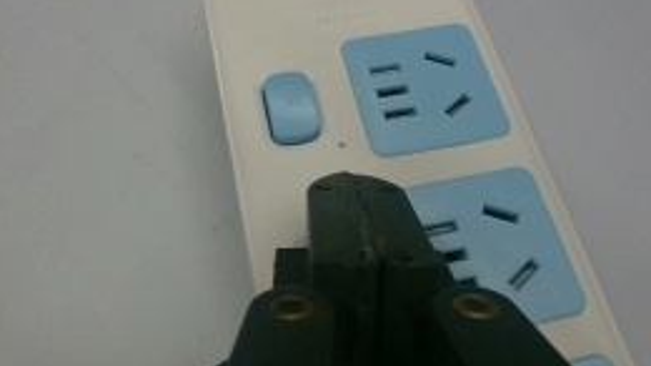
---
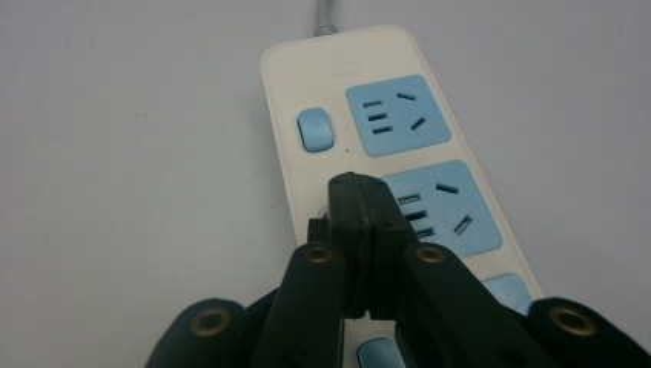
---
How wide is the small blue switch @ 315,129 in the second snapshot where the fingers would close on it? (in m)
0.012
